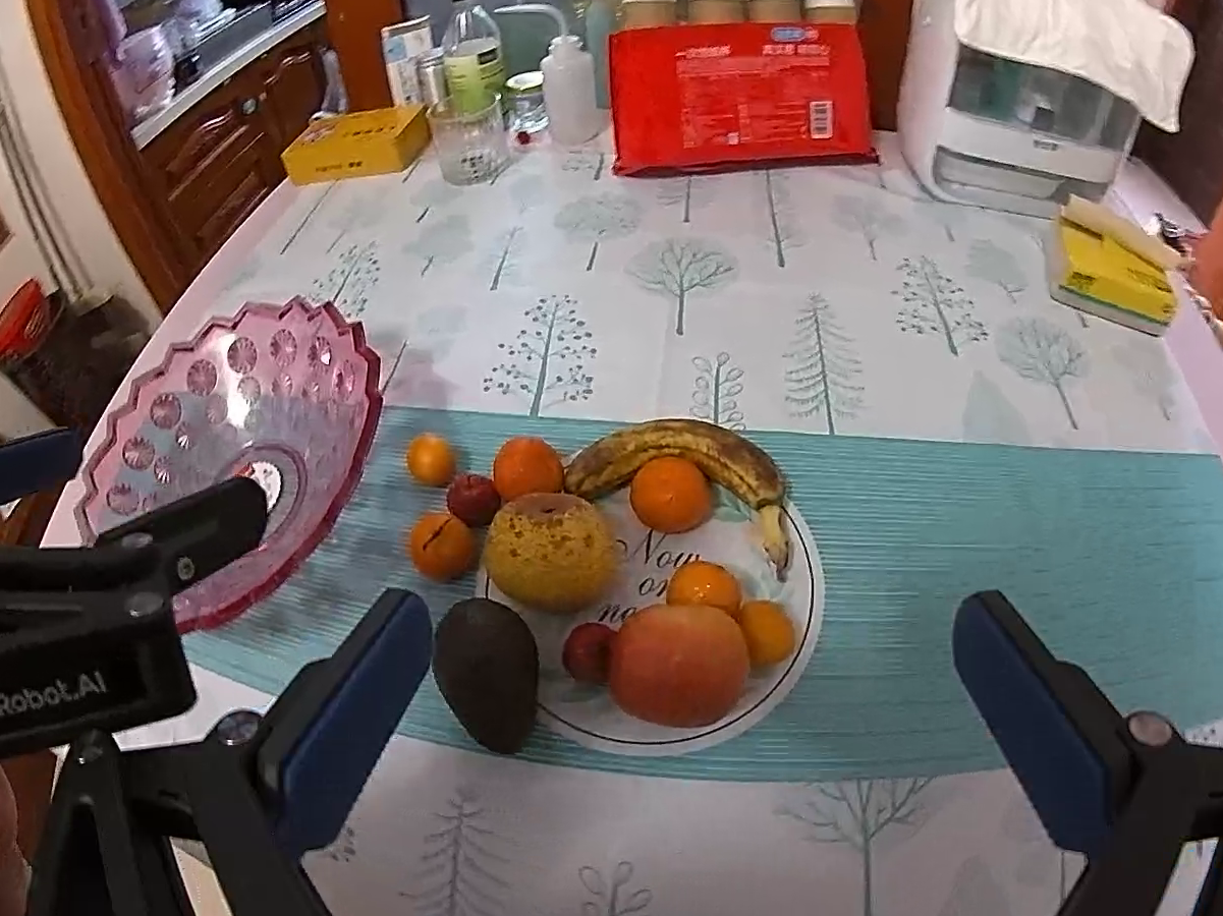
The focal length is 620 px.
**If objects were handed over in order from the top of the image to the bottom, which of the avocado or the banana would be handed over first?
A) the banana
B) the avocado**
A

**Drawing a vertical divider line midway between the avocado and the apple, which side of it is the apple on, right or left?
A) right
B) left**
A

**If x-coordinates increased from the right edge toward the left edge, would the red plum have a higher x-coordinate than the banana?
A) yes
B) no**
A

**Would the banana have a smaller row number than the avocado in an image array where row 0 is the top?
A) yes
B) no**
A

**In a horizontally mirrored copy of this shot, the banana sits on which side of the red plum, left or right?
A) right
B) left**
B

